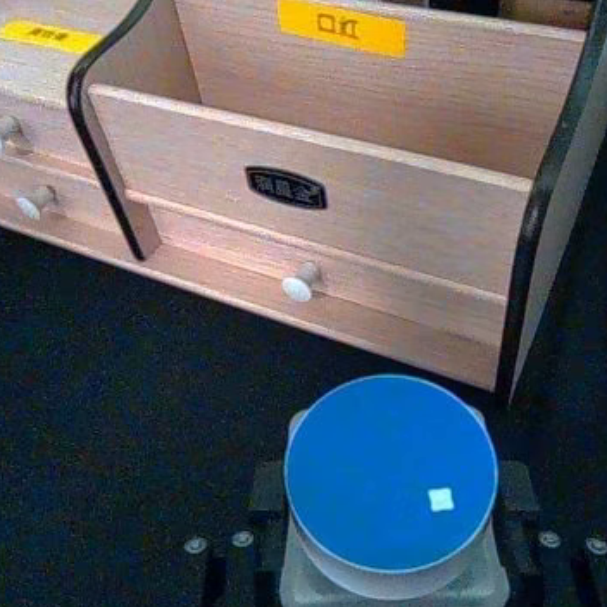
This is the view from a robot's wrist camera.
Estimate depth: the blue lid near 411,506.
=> I'd say 129mm.
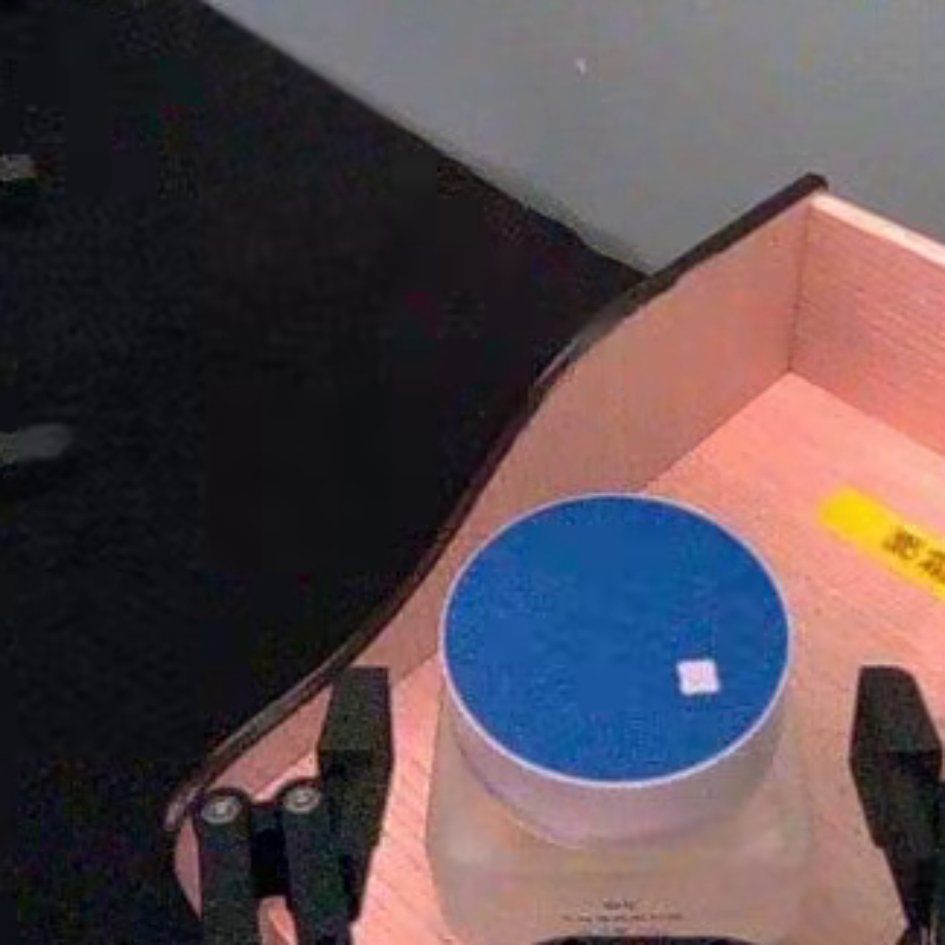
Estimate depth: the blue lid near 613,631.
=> I'd say 166mm.
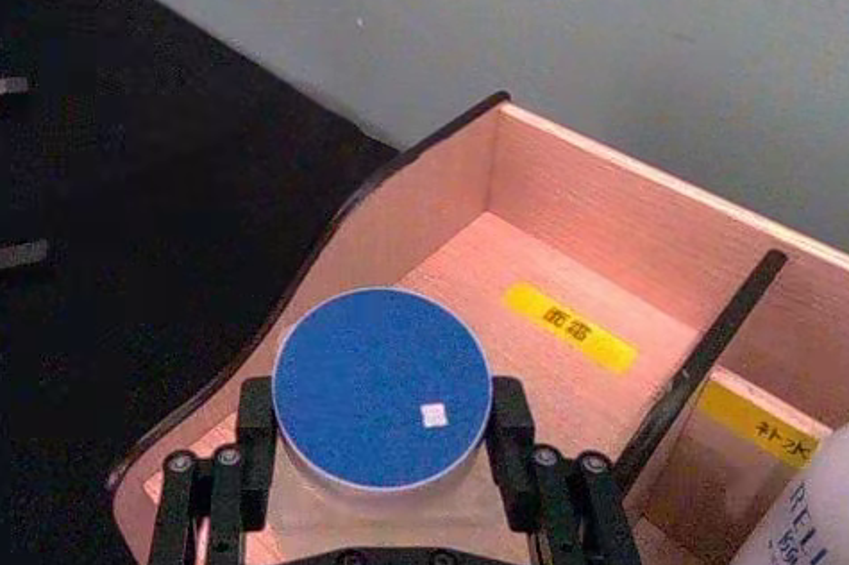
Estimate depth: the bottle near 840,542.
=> I'd say 126mm.
